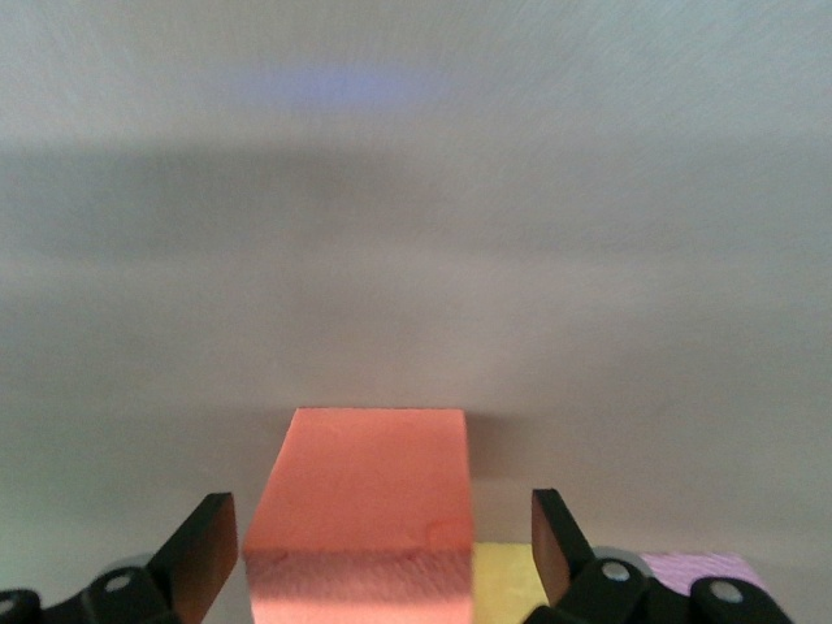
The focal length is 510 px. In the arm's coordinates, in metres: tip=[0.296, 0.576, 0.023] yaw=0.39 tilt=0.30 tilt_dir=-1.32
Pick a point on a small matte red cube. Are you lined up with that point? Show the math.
Small matte red cube: at (371, 499)
Going straight down, the gripper lands at: (385, 497)
Offset right in the image ~ -0.002 m
Offset up in the image ~ 0.019 m
Image right, in the arm's axes = (cos(yaw), sin(yaw)) = (cos(0.39), sin(0.39)) = (0.925, 0.380)
Image up, in the arm's axes = (-sin(yaw), cos(yaw)) = (-0.380, 0.925)
Move = offset right * image right + offset up * image up = -0.002 * (0.925, 0.380) + 0.019 * (-0.380, 0.925) = (-0.009, 0.017) m
Goal = tip + move = (0.296, 0.576) + (-0.009, 0.017) = (0.287, 0.593) m
Length of the move = sqrt((-0.009)**2 + 0.017**2) = 0.019 m
Lined up (within 0.02 m)? 0.019 < 0.02, so yes
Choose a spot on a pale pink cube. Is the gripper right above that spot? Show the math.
Pale pink cube: at (696, 567)
Going straight down, the gripper lands at: (385, 497)
Offset right in the image ~ 0.121 m
Offset up in the image ~ -0.055 m
Image right, in the arm's axes = (cos(yaw), sin(yaw)) = (cos(0.39), sin(0.39)) = (0.925, 0.380)
Image up, in the arm's axes = (-sin(yaw), cos(yaw)) = (-0.380, 0.925)
Move = offset right * image right + offset up * image up = 0.121 * (0.925, 0.380) + (-0.055) * (-0.380, 0.925) = (0.133, -0.005) m
Goal = tip + move = (0.296, 0.576) + (0.133, -0.005) = (0.429, 0.571) m
Length of the move = sqrt(0.133**2 + (-0.005)**2) = 0.133 m
Lined up (within 0.02 m)? 0.133 >= 0.02, so no
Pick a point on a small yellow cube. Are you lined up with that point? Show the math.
Small yellow cube: at (510, 577)
Going straight down, the gripper lands at: (385, 497)
Offset right in the image ~ 0.044 m
Offset up in the image ~ -0.047 m
Image right, in the arm's axes = (cos(yaw), sin(yaw)) = (cos(0.39), sin(0.39)) = (0.925, 0.380)
Image up, in the arm's axes = (-sin(yaw), cos(yaw)) = (-0.380, 0.925)
Move = offset right * image right + offset up * image up = 0.044 * (0.925, 0.380) + (-0.047) * (-0.380, 0.925) = (0.059, -0.027) m
Goal = tip + move = (0.296, 0.576) + (0.059, -0.027) = (0.355, 0.549) m
Length of the move = sqrt(0.059**2 + (-0.027)**2) = 0.065 m
Lined up (within 0.02 m)? 0.065 >= 0.02, so no
